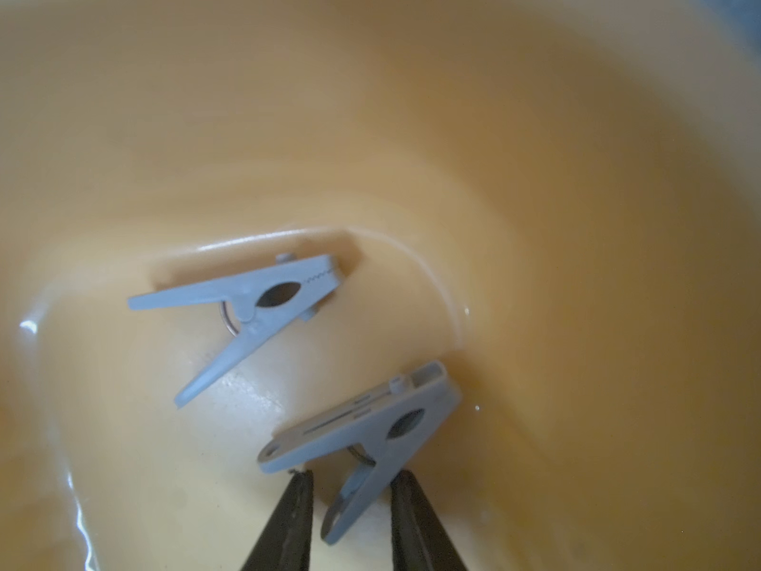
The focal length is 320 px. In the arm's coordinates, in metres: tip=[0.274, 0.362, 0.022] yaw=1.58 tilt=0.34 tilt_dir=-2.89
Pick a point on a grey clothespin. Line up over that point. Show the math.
Grey clothespin: at (388, 421)
Going straight down, the gripper lands at: (354, 484)
Error right in the image ≈ 0.009 m
Error up in the image ≈ 0.024 m
Image right, in the arm's axes = (cos(yaw), sin(yaw)) = (cos(1.58), sin(1.58)) = (-0.009, 1.000)
Image up, in the arm's axes = (-sin(yaw), cos(yaw)) = (-1.000, -0.009)
Move = error right × image right + error up × image up = 0.009 × (-0.009, 1.000) + 0.024 × (-1.000, -0.009) = (-0.024, 0.009) m
Goal = tip + move = (0.274, 0.362) + (-0.024, 0.009) = (0.250, 0.371) m
Distance to move = √((-0.024)² + 0.009²) = 0.026 m
Lined up to begin with (within 0.02 m)? 0.026 ≥ 0.02, so no
